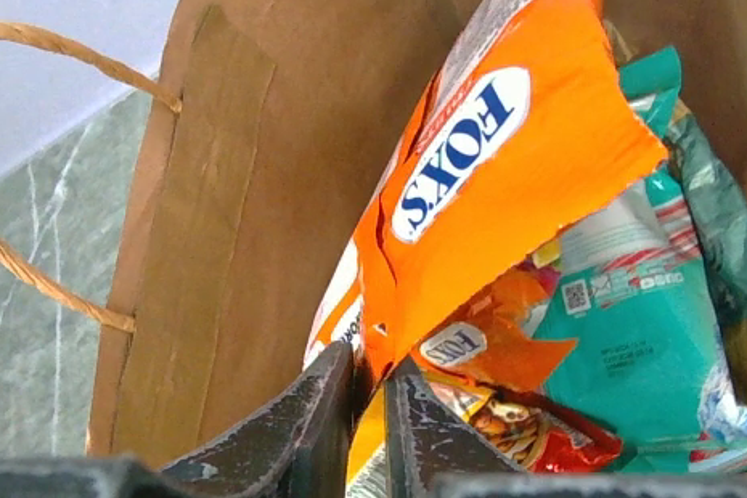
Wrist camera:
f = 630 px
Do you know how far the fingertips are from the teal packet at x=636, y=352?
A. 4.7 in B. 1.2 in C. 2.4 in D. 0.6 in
A.
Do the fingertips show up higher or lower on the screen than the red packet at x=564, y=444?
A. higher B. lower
A.
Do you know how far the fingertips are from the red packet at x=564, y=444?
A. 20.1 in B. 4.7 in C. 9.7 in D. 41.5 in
B.
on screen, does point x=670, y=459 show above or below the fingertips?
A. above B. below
B.
